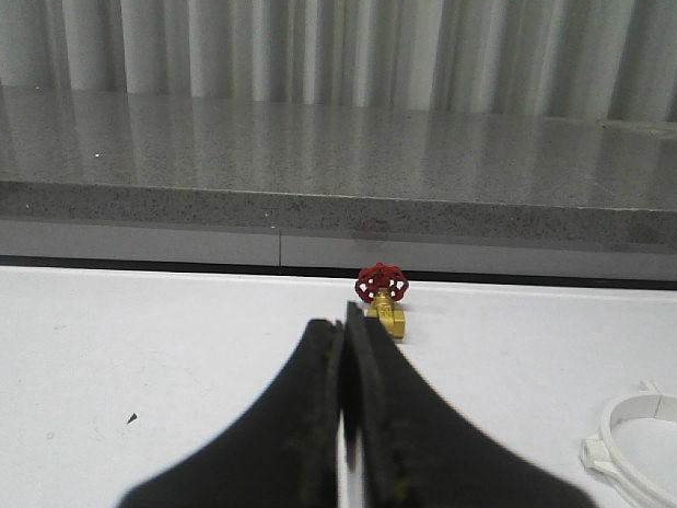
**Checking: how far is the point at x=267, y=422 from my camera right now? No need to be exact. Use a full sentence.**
From the lens, the point at x=267, y=422 is about 3 inches away.

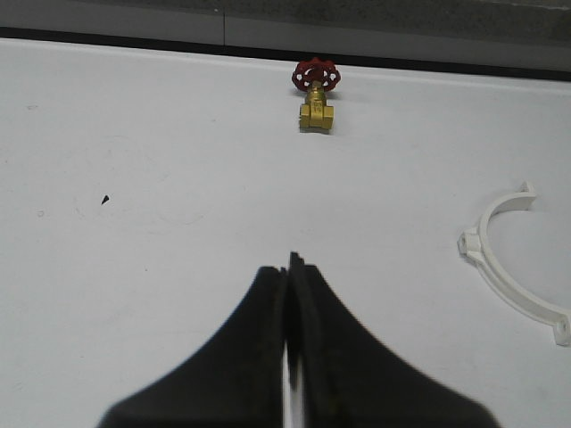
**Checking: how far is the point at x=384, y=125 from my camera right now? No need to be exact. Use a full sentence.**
From the lens, the point at x=384, y=125 is about 19 inches away.

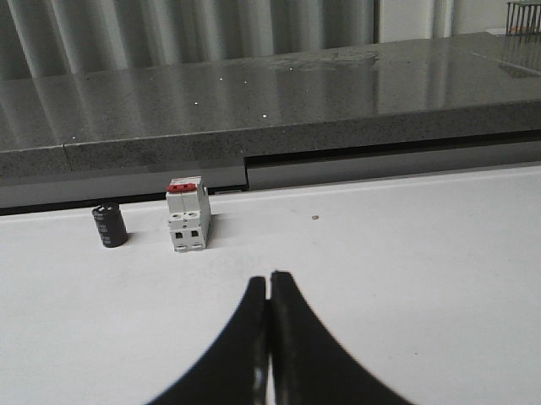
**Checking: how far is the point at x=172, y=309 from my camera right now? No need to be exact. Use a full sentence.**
From the lens, the point at x=172, y=309 is about 15 inches away.

